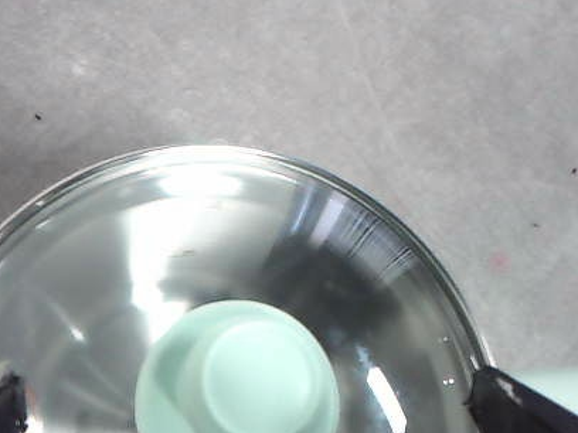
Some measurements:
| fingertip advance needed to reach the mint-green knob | 0.7cm. |
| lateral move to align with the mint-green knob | Left: 0.3cm. |
